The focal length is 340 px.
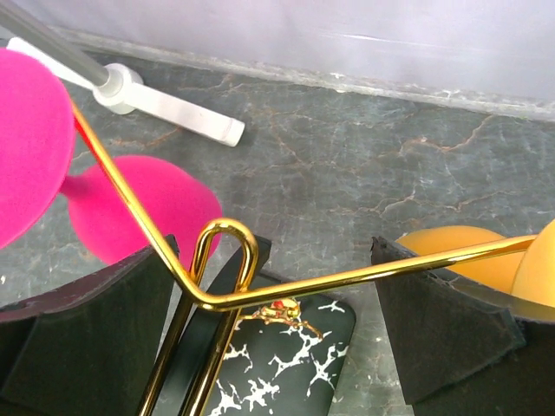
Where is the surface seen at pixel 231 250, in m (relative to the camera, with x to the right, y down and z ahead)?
(-0.053, 0.047, 0.386)

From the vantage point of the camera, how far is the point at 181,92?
0.432 m

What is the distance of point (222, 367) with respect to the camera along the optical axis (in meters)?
0.347

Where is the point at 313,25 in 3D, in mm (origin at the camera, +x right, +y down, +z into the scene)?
(33, -168, 307)

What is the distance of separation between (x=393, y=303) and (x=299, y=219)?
258 mm

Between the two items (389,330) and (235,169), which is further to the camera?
(235,169)

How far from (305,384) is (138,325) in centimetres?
27.2

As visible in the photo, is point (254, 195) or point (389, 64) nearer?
point (389, 64)

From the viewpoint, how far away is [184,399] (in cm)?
11.0

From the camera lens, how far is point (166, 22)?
370 millimetres

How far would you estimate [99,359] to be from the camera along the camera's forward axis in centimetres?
8.4

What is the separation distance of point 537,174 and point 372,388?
0.901 ft

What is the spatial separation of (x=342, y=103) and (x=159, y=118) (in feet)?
0.731

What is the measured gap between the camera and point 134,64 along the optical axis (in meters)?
0.453

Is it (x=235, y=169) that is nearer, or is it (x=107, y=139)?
(x=235, y=169)

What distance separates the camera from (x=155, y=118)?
0.433 m

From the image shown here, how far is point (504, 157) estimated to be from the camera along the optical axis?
1.150 feet

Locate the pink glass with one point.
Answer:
(177, 204)
